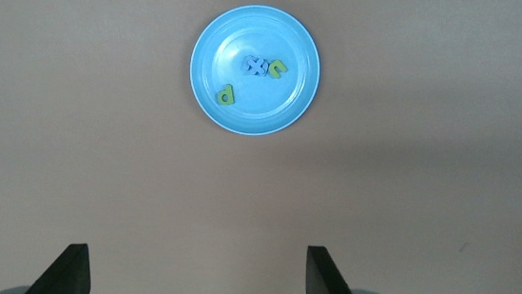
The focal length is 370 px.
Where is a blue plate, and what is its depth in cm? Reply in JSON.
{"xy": [242, 110], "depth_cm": 60.1}
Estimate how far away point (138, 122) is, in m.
0.624
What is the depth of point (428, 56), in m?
0.565
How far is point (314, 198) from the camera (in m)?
0.623
